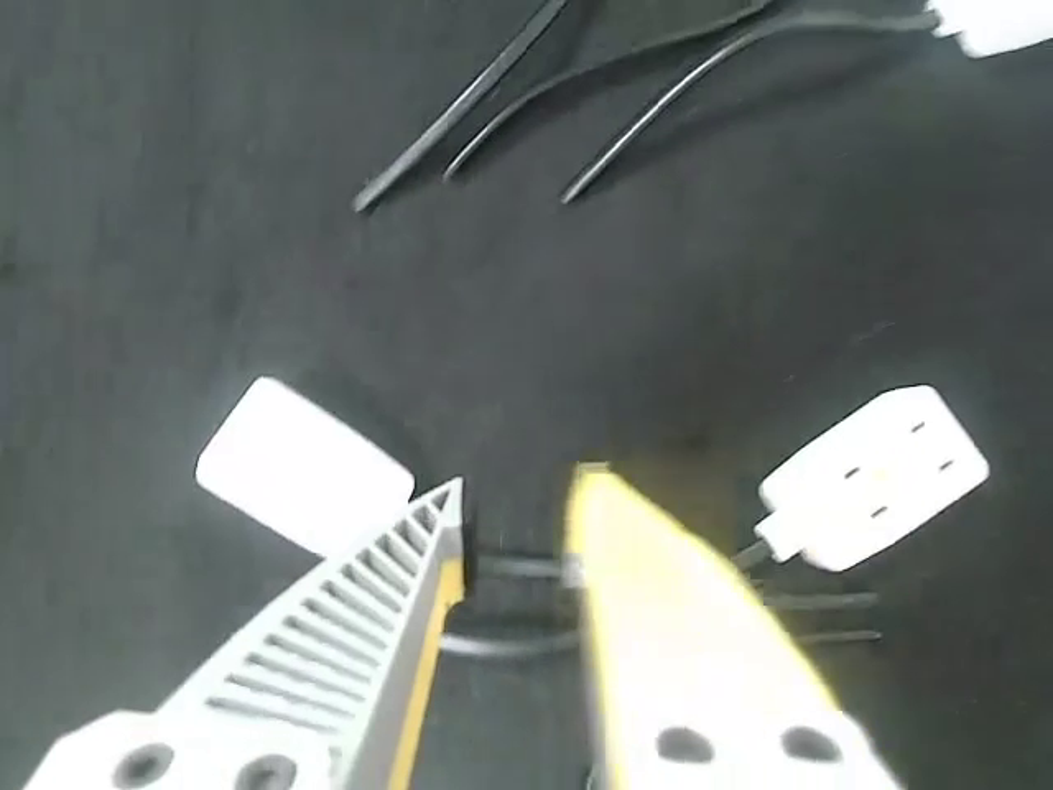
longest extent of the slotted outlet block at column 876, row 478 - 5.6 cm.
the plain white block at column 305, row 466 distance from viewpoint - 19.8 cm.
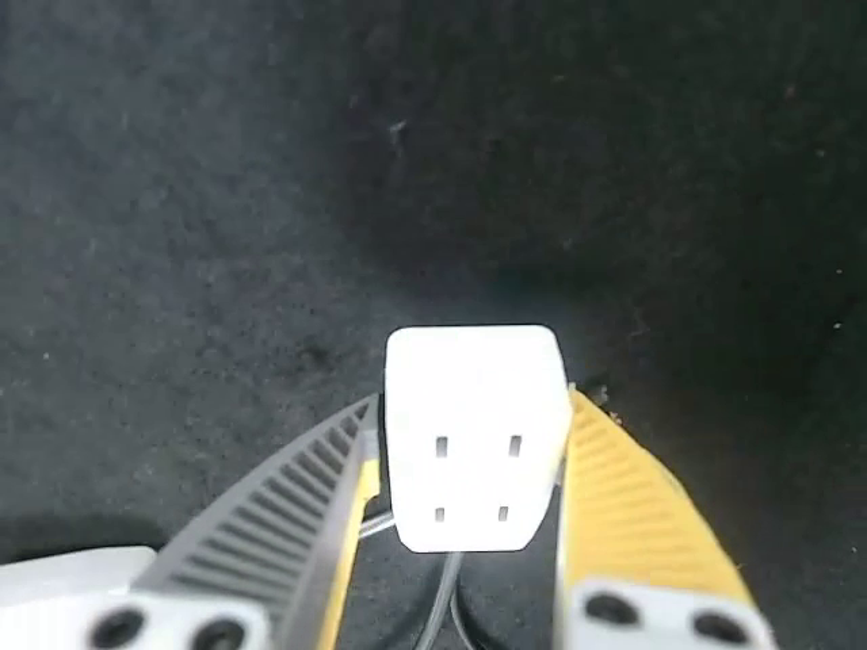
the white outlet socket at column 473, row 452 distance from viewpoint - 10.9 cm.
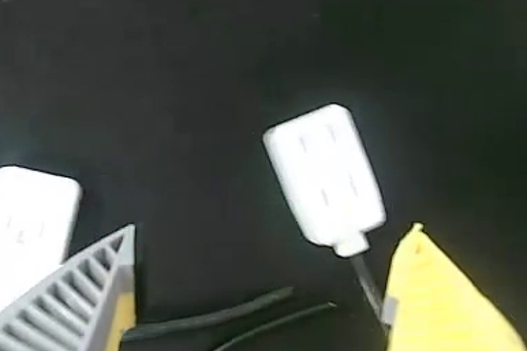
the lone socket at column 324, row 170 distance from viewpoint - 24.0 cm.
